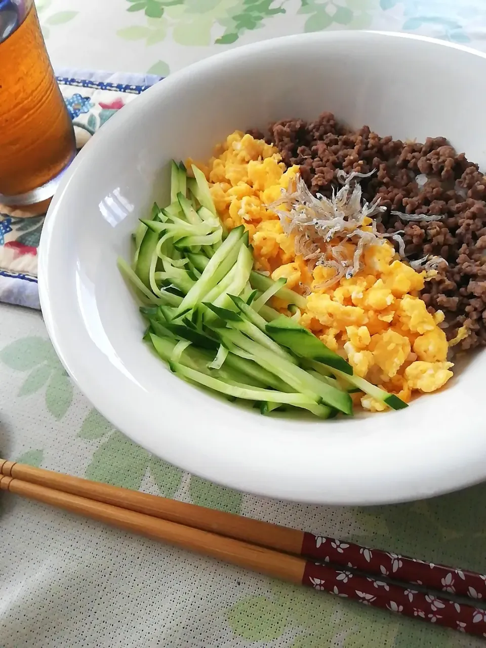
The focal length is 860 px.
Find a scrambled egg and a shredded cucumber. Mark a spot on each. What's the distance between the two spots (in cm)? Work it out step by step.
Scrambled egg: at (346, 306), depth ≈ 31.4 cm
Shredded cucumber: at (229, 313), depth ≈ 31.3 cm
Gap across the image ≈ 4.3 cm
Depth gap = 31.4 - 31.3 = 0.1 cm
Distance = √(gap across the image² + depth gap²) = √(4.3² + 0.1²) = 4.3 cm
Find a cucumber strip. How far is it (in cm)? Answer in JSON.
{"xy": [242, 388], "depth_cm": 30.2}
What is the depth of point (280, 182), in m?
0.350
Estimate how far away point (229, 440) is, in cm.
27.6
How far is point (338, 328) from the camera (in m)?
0.313
